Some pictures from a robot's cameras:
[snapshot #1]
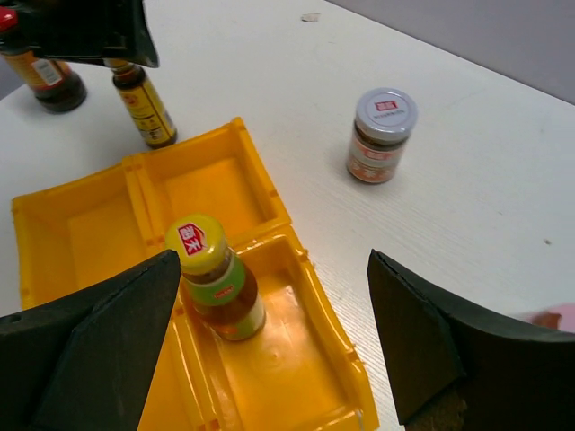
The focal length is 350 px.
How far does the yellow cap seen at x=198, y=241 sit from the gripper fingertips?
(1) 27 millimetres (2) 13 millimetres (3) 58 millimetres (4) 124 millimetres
3
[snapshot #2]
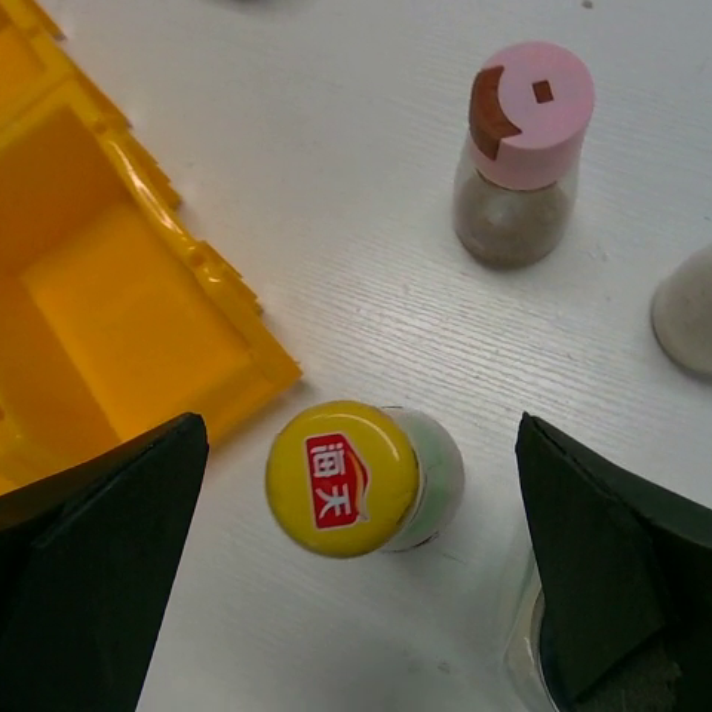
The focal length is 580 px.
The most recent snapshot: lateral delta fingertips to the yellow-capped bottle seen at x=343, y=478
2 millimetres to the left
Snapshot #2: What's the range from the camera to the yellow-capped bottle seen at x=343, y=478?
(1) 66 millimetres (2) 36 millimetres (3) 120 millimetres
3
